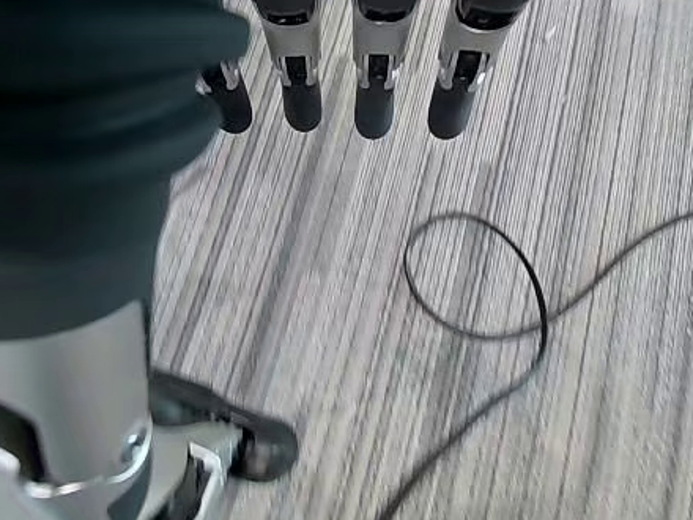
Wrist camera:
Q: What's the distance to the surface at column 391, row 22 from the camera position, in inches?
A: Approx. 5.2in
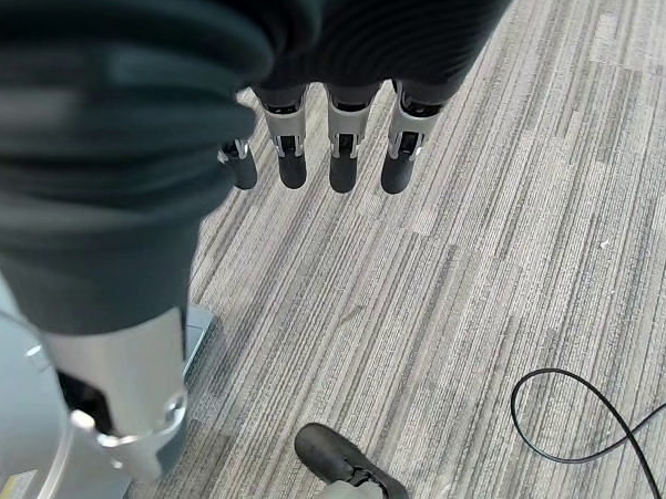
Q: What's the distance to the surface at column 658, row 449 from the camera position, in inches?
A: Approx. 19.1in
